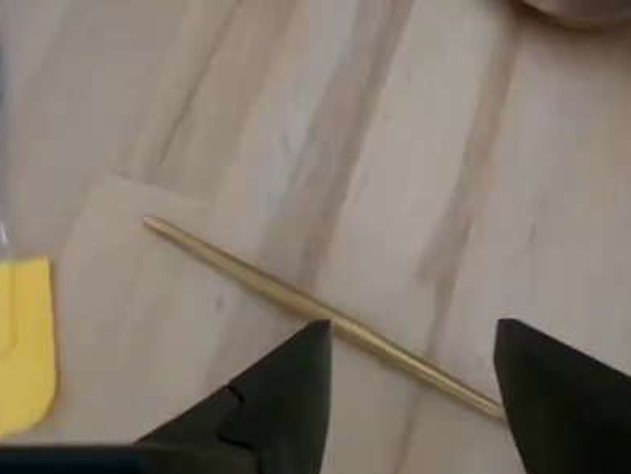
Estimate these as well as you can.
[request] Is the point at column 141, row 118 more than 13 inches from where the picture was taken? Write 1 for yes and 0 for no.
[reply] 0
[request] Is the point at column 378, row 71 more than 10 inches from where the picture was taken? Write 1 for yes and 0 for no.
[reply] 0
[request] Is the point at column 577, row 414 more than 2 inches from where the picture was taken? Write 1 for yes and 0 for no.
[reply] 1
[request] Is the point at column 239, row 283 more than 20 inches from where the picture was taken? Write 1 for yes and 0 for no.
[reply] 0
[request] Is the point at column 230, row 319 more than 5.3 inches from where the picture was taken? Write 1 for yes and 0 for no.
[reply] 1
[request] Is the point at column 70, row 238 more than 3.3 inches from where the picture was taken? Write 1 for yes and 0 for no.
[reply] 1
